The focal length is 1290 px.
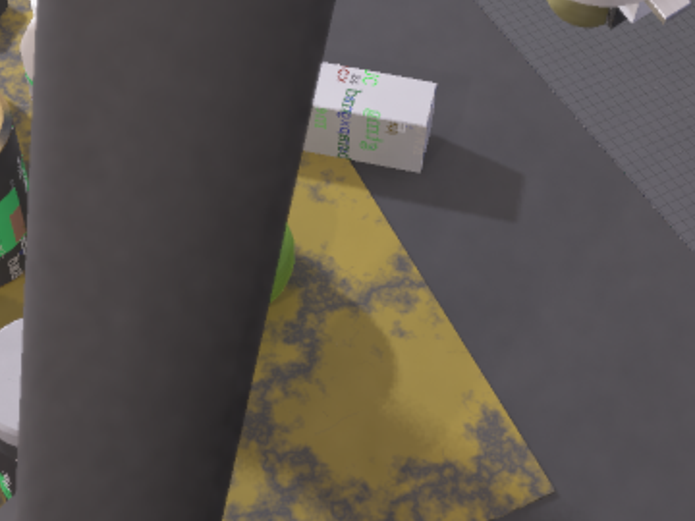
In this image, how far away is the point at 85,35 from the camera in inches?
11.73

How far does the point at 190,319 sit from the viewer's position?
35.3 centimetres

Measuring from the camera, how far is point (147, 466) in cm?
39.4

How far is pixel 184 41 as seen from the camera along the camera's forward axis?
0.290 metres

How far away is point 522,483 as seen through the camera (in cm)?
68.3

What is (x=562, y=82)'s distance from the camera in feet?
6.498

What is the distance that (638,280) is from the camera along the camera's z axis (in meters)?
0.767
